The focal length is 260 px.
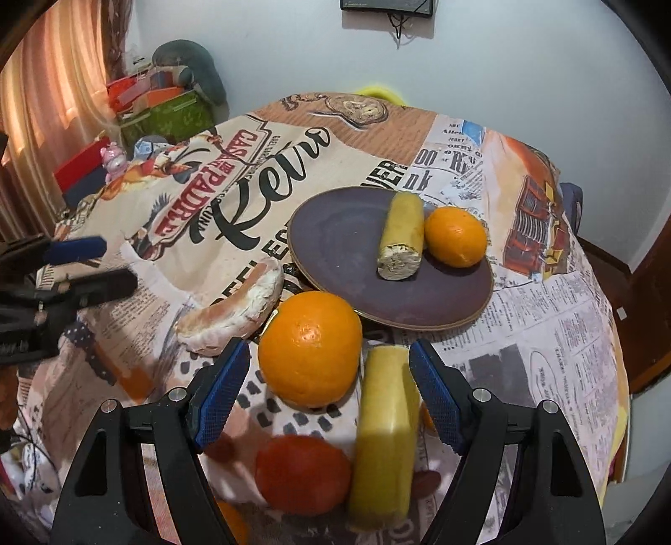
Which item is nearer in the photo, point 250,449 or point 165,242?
point 250,449

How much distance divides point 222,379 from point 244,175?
0.277m

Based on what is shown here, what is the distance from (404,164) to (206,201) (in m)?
0.289

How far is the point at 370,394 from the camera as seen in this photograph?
0.424 ft

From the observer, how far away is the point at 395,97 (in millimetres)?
966

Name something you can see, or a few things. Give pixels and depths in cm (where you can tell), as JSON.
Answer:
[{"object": "cloth-covered table", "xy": [558, 318]}, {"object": "green box", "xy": [167, 116], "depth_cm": 97.1}, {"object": "red-orange fruit", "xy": [302, 473], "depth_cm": 9.2}, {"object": "large orange", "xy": [309, 349], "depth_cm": 11.9}, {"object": "smaller orange", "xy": [456, 237], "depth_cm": 20.2}, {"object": "dark round plate", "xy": [336, 247], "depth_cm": 22.8}]

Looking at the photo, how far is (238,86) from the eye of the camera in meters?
1.104

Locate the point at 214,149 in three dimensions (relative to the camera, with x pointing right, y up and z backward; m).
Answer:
(-0.178, 0.202, -0.343)

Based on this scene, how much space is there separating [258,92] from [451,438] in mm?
1560

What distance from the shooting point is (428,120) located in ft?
1.430

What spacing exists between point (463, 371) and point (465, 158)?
347 millimetres

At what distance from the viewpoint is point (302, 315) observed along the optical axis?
0.417 ft

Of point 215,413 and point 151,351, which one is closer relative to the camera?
point 215,413

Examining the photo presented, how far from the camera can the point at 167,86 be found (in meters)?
0.909

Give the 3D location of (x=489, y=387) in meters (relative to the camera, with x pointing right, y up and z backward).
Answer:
(0.120, -0.082, -0.153)

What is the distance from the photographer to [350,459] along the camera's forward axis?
12.4 centimetres

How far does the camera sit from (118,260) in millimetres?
219

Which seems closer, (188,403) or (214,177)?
(188,403)
